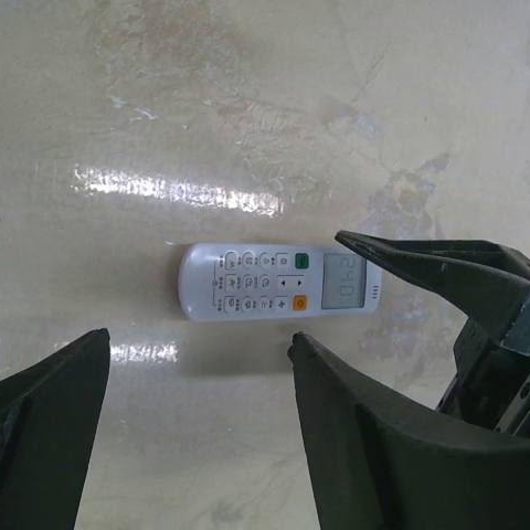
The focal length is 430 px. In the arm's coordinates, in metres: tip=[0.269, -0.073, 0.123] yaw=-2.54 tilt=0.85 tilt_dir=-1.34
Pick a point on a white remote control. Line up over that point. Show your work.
White remote control: at (242, 281)
Where the gripper would land: (134, 299)
Error right in the image: about 0.058 m
Error up in the image: about 0.011 m
Image right, in the arm's axes = (cos(yaw), sin(yaw)) = (cos(-2.54), sin(-2.54)) = (-0.824, -0.566)
Image up, in the arm's axes = (-sin(yaw), cos(yaw)) = (0.566, -0.824)
Move = error right * image right + error up * image up = 0.058 * (-0.824, -0.566) + 0.011 * (0.566, -0.824) = (-0.042, -0.042) m
Target = tip + move = (0.269, -0.073) + (-0.042, -0.042) = (0.227, -0.115) m
Length of the move = sqrt((-0.042)^2 + (-0.042)^2) = 0.059 m
Lined up to begin with (within 0.02 m)? 0.059 >= 0.02, so no
